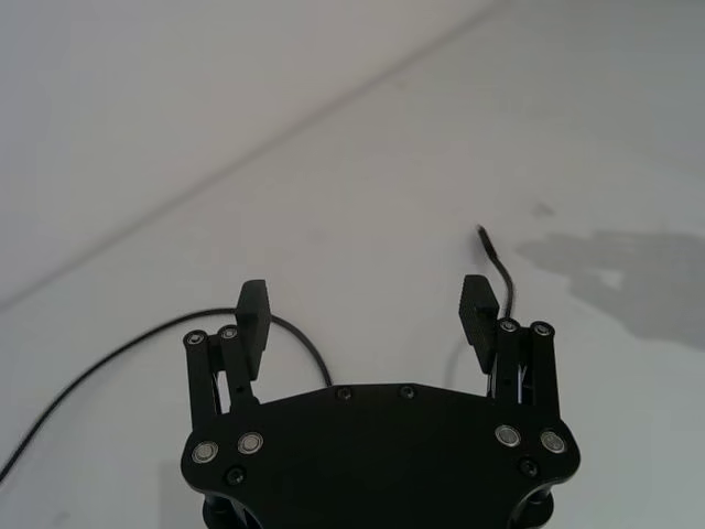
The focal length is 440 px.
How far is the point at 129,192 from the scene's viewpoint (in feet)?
1.38

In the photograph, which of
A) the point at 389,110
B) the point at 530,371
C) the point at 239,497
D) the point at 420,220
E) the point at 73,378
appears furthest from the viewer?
the point at 389,110

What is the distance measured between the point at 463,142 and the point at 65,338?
482 millimetres

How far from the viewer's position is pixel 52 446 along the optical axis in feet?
1.00

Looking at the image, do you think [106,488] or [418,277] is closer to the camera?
[106,488]

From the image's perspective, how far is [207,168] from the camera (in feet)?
1.54

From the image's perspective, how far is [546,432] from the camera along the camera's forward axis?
100 mm

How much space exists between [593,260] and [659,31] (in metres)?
0.67

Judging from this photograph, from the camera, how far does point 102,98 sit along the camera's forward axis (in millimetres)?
376

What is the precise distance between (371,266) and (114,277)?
0.803 feet

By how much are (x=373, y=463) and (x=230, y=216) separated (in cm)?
40.0

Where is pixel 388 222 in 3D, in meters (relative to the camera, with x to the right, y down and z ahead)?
(0.037, -0.044, 0.435)

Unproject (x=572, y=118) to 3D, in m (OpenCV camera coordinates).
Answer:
(0.298, -0.200, 0.581)

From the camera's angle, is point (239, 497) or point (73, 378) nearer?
point (239, 497)

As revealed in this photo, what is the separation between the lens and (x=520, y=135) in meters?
0.56

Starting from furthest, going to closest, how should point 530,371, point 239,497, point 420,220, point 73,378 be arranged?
point 420,220, point 73,378, point 530,371, point 239,497

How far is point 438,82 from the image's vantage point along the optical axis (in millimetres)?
686

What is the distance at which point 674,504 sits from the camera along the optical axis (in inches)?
8.91

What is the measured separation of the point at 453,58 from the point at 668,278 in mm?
528

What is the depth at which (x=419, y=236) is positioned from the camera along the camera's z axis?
1.358 ft

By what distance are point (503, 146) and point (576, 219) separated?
164 mm

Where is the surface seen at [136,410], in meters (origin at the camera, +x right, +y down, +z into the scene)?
(-0.159, 0.107, 0.318)

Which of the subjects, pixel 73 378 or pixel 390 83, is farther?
pixel 390 83
